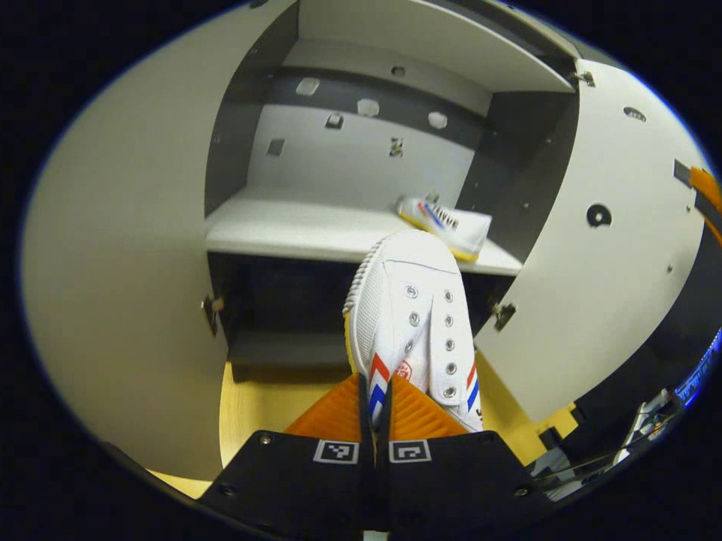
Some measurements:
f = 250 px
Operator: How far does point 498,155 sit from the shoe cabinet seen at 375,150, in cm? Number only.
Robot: 27.2
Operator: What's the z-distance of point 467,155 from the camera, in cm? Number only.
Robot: 48.2
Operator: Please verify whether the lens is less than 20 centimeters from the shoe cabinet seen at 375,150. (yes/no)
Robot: no
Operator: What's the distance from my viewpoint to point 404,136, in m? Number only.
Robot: 0.435
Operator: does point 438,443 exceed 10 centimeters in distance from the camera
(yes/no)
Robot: no
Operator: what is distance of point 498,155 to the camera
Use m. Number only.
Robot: 0.409
